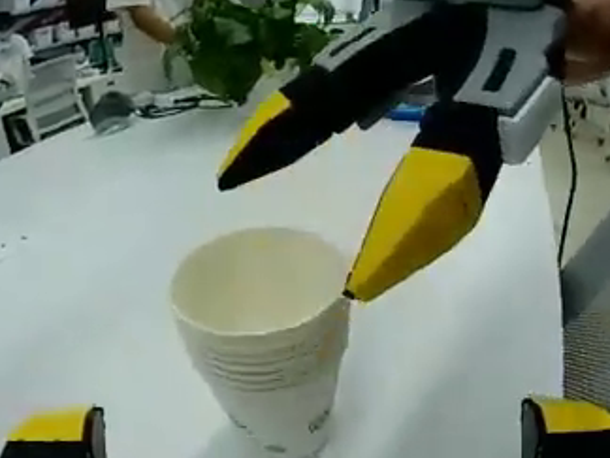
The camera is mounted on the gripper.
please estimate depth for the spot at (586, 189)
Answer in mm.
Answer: 2225 millimetres.
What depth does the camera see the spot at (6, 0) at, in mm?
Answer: 3360 millimetres.
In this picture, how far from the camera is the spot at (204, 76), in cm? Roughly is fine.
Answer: 80 centimetres.
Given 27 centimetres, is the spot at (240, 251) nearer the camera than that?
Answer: Yes.
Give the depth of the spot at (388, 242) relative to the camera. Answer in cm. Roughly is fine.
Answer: 11 centimetres.
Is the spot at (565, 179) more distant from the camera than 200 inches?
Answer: No.
